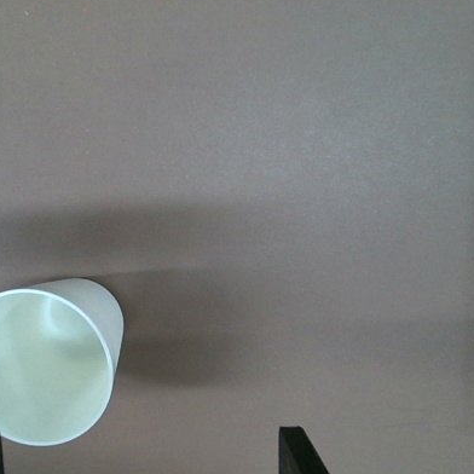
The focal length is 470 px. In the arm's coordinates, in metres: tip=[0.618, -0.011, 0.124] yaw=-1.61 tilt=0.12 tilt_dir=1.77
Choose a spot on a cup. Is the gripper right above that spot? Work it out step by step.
Cup: at (38, 347)
Spot straight below the gripper: (173, 334)
Error right in the image ≈ -0.078 m
Error up in the image ≈ -0.004 m
Image right, in the arm's axes = (cos(yaw), sin(yaw)) = (cos(-1.61), sin(-1.61)) = (-0.039, -0.999)
Image up, in the arm's axes = (-sin(yaw), cos(yaw)) = (0.999, -0.039)
Move = error right × image right + error up × image up = -0.078 × (-0.039, -0.999) + (-0.004) × (0.999, -0.039) = (-0.001, 0.078) m
Target = tip + move = (0.618, -0.011) + (-0.001, 0.078) = (0.617, 0.067) m
Distance to move = √((-0.001)² + 0.078²) = 0.078 m
Lined up (within 0.02 m)? 0.078 ≥ 0.02, so no
